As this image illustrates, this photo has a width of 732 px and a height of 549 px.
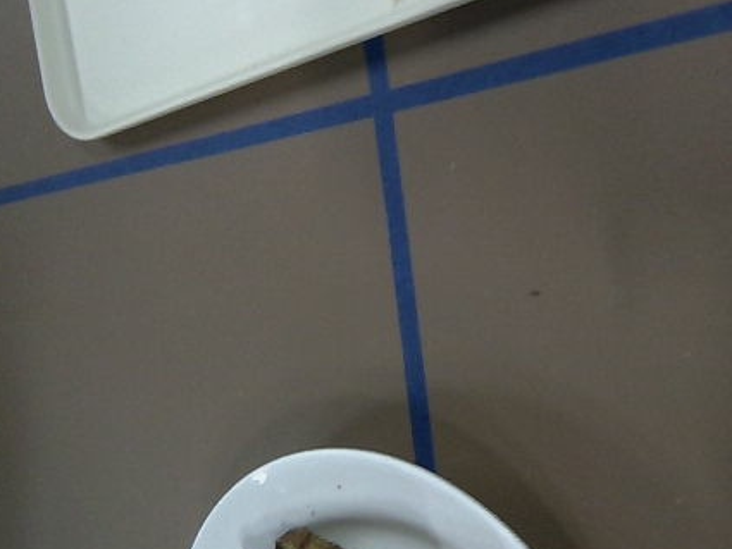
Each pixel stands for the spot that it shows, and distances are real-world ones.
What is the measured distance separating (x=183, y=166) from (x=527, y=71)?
195 mm

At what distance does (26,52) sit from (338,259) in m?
0.255

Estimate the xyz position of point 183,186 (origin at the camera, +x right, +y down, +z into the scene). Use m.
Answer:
(-0.096, -0.046, 0.423)

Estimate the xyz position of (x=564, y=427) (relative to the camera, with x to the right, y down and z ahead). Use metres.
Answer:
(0.079, 0.061, 0.317)

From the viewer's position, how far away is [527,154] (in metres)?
0.315

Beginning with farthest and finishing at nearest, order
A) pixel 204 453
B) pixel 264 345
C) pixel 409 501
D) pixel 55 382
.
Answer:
pixel 55 382
pixel 204 453
pixel 264 345
pixel 409 501

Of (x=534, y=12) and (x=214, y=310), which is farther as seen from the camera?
(x=214, y=310)

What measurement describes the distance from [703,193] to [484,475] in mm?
147

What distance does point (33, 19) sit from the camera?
0.457 m

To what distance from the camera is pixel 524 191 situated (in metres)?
0.317

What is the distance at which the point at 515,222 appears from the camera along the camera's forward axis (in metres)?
0.320

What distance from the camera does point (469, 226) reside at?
1.089 ft

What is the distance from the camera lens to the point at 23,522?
53.0 cm

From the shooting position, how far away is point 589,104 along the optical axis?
0.298m

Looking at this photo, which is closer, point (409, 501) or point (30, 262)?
point (409, 501)

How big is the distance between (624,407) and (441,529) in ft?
0.294

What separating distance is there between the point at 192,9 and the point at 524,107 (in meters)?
0.189

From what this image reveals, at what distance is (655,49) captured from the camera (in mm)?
283

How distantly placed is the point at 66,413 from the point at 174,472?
0.094m

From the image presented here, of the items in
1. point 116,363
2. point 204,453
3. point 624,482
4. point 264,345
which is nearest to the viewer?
point 624,482

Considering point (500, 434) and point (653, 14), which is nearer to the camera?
point (653, 14)

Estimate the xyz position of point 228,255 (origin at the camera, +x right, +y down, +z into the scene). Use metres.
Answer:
(-0.070, -0.010, 0.409)

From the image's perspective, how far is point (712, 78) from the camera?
10.78 inches
